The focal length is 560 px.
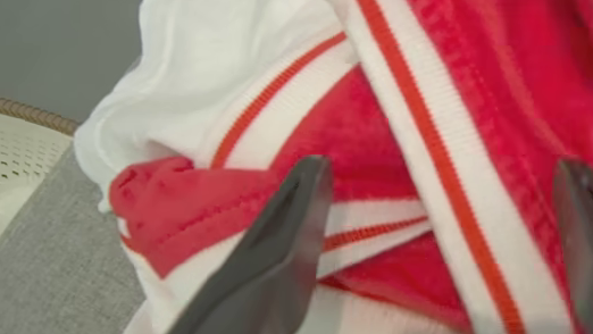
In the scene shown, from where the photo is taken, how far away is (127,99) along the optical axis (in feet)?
0.55

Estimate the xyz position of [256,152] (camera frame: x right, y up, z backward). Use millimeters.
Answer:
(-8, 3, -118)

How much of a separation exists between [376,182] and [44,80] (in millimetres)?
622

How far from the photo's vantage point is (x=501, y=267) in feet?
0.27

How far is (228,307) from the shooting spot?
0.08 metres

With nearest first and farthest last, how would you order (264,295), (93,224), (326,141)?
(264,295) < (326,141) < (93,224)

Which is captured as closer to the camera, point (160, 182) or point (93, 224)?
point (160, 182)

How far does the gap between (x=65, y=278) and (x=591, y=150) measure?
0.14 meters

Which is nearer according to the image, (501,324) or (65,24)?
(501,324)

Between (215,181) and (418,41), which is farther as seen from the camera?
(215,181)

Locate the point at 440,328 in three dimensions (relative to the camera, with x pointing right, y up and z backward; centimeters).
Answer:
(2.6, -2.9, -9.7)

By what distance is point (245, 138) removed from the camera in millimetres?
121

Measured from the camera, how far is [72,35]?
2.218 ft

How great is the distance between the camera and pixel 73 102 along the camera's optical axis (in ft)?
2.08

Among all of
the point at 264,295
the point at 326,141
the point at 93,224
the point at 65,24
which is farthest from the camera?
the point at 65,24

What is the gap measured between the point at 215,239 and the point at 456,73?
0.06 meters

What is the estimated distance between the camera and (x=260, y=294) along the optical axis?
79 mm

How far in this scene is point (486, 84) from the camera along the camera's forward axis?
0.296 ft

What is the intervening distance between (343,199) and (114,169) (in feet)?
0.25

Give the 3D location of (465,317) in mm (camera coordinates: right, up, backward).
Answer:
(29, -26, -93)

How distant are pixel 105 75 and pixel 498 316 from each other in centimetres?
61.5

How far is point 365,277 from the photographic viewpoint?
103mm

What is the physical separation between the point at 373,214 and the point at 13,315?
11.8 centimetres
